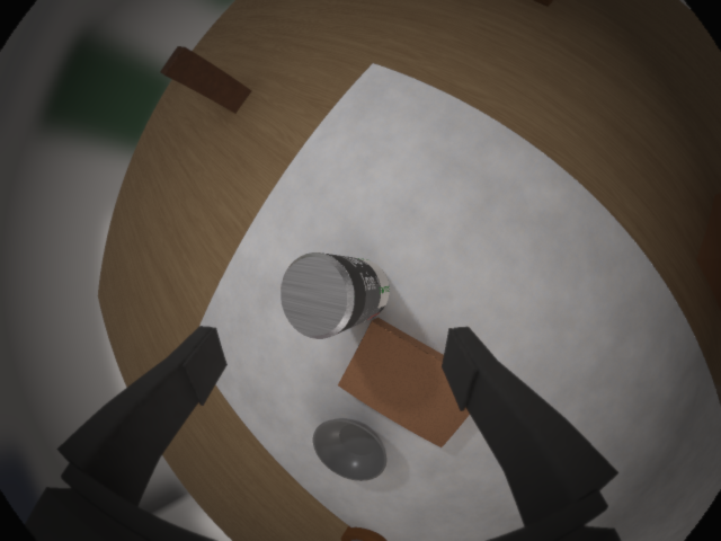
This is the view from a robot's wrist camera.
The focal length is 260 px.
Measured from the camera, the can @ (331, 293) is 20.7 cm away.
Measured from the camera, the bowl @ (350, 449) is 31.5 cm away.
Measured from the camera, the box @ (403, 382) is 27.0 cm away.
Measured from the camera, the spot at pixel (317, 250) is 34.0 cm away.
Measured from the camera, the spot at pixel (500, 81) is 99.3 cm away.
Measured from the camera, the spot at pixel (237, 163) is 165.4 cm away.
